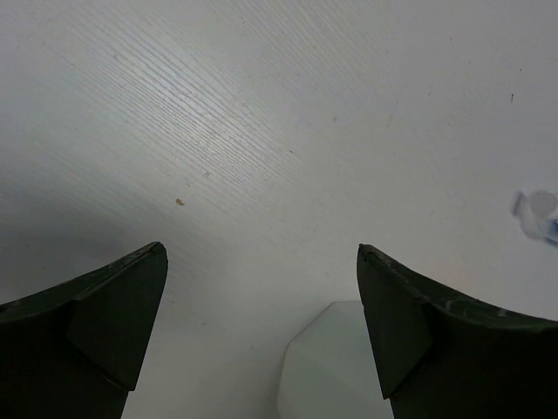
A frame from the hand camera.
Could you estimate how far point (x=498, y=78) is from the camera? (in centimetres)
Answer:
38.7 centimetres.
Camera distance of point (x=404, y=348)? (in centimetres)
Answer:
9.5 centimetres.
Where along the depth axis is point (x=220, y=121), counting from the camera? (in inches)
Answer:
10.2 inches.
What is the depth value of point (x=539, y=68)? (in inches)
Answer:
16.4 inches.
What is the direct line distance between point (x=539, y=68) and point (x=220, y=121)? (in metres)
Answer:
0.413 metres.
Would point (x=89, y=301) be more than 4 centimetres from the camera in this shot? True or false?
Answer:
True.
